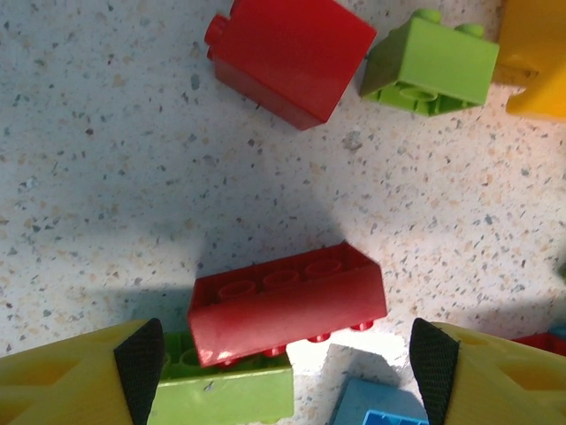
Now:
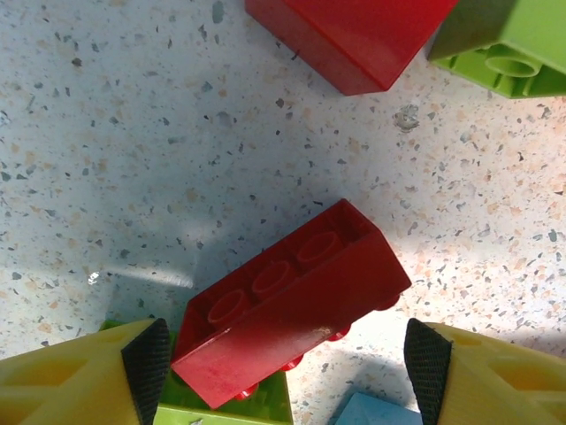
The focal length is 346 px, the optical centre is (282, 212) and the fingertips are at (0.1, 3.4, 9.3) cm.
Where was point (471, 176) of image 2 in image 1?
[412, 180]
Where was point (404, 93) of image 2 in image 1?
[347, 123]
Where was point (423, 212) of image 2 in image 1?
[379, 213]
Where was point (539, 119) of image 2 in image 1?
[455, 130]
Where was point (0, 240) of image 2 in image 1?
[33, 283]
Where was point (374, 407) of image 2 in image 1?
[371, 393]
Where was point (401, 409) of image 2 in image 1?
[395, 391]
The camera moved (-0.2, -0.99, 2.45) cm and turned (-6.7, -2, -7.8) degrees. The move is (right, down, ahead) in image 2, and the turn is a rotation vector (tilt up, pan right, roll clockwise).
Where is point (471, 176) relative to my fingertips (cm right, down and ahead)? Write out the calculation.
Same point in image 1: (412, 180)
Lens distortion: small
Corrected for the turn = (412, 180) rotated by (6.7, 2, 7.8) degrees = (434, 157)
Disparity in x = 434 - 471 = -37 px
Pixels from centre = 434 - 282 = 152 px
Depth = (focal length × move right - pixels from centre × move ahead) / disparity = (346 × (-0.2) - 152 × 2.45) / (-37) = (-69.2 - 372.4) / (-37) = -441.6 / (-37) = 11.9 cm
Right of the camera = (x - centre x) × depth / focal length = (471 - 282) × 11.9 / 346 = 6.5 cm
Down from the camera = (y - centre y) × depth / focal length = (176 - 212) × 11.9 / 346 = -1.2 cm
From the fingertips = (right, down, depth) - fingertips = (6.5, -1.2, 11.9) - (0.1, 3.4, 9.3) = (6.4, -4.6, 2.6) cm
Between the fingers? no
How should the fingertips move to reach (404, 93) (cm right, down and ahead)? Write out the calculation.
Same point in image 1: (347, 123)
Lens distortion: small
Corrected for the turn = (347, 123) rotated by (6.7, 2, 7.8) degrees = (377, 89)
Disparity in x = 377 - 404 = -27 px
Pixels from centre = 377 - 282 = 95 px
Depth = (focal length × move right - pixels from centre × move ahead) / disparity = (346 × (-0.2) - 95 × 2.45) / (-27) = (-69.2 - 232.75) / (-27) = -301.95 / (-27) = 11.2 cm
Right of the camera = (x - centre x) × depth / focal length = (404 - 282) × 11.2 / 346 = 3.9 cm
Down from the camera = (y - centre y) × depth / focal length = (93 - 212) × 11.2 / 346 = -3.9 cm
From the fingertips = (right, down, depth) - fingertips = (3.9, -3.9, 11.2) - (0.1, 3.4, 9.3) = (3.8, -7.3, 1.9) cm
Between the fingers? no
